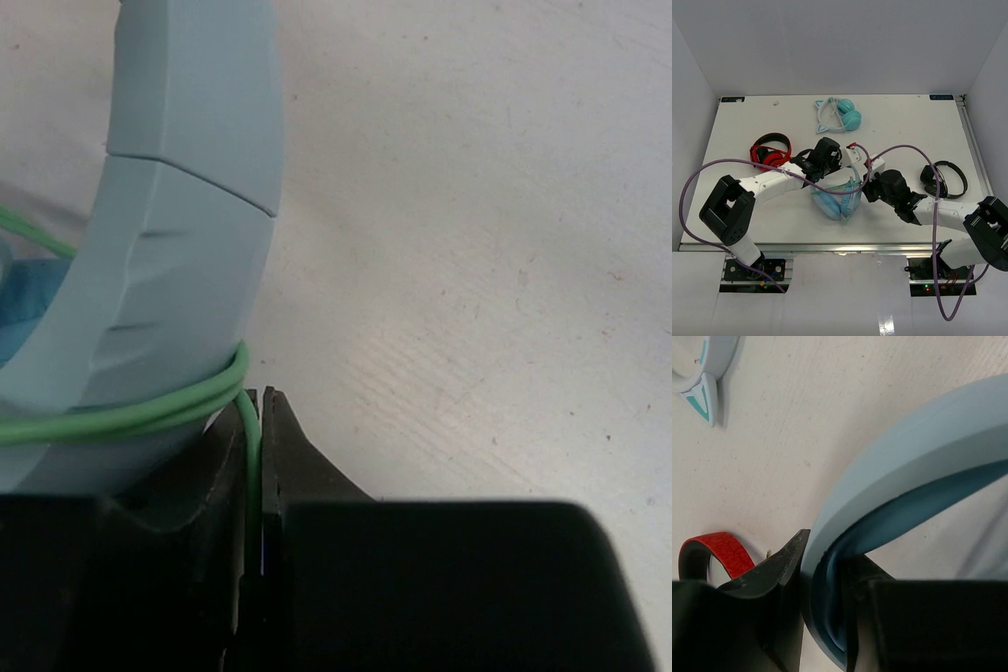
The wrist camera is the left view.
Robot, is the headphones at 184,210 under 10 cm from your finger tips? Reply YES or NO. YES.
